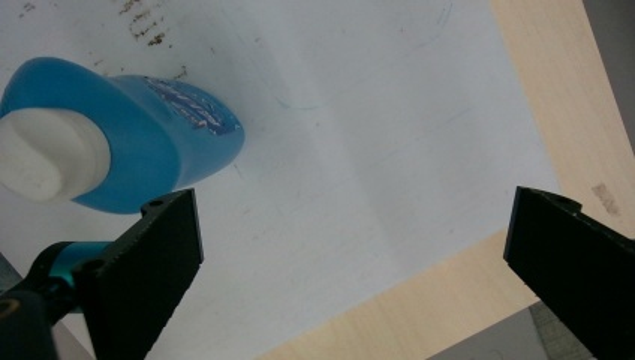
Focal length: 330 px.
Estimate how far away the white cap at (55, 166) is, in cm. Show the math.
Actual span ≈ 3.0 cm
Edge pixels: (55, 110), (55, 200)
Apparent span = 200 − 110 = 90 px
Distance from the camera = focal length × actual span / apparent span = 330 × 3.0 / 90 = 11.0 cm
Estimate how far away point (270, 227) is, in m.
0.316
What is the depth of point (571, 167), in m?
0.335
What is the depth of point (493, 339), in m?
0.376
